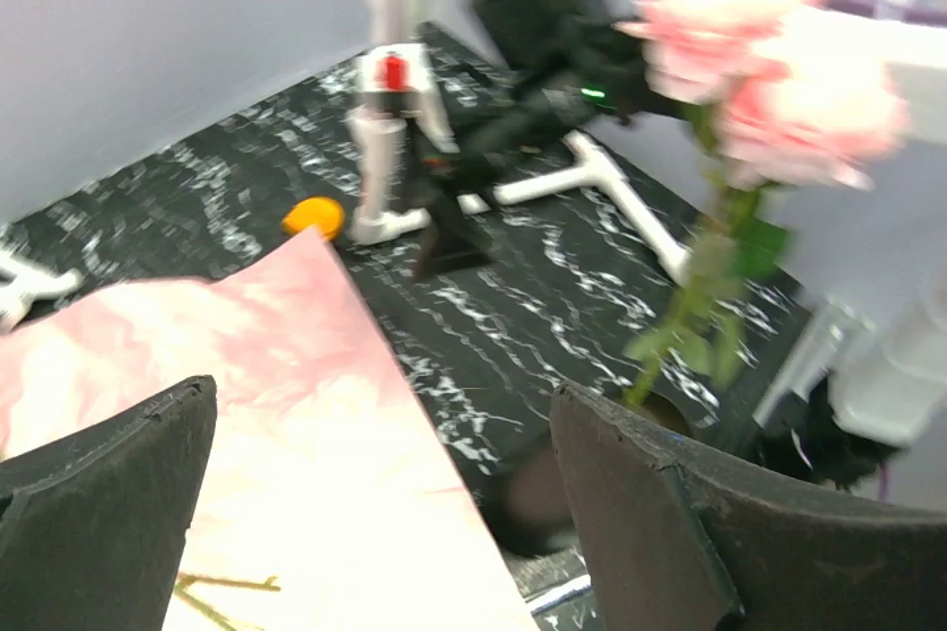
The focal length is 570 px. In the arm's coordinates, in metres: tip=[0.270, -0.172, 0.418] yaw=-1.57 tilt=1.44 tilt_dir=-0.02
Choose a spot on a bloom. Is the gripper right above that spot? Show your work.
Bloom: pixel (812, 117)
Where the gripper would land: (305, 585)
Error right in the picture ≈ 0.195 m
Error up in the picture ≈ 0.147 m
Picture right, in the arm's axes = (cos(yaw), sin(yaw)) = (cos(-1.57), sin(-1.57)) = (0.001, -1.000)
Picture up, in the arm's axes = (-sin(yaw), cos(yaw)) = (1.000, 0.001)
Move = error right * picture right + error up * picture up = 0.195 * (0.001, -1.000) + 0.147 * (1.000, 0.001) = (0.147, -0.195) m
Goal = tip + move = (0.270, -0.172) + (0.147, -0.195) = (0.417, -0.367) m
Length of the move = sqrt(0.147^2 + (-0.195)^2) = 0.244 m
Lined up (within 0.02 m)? 0.244 >= 0.02, so no
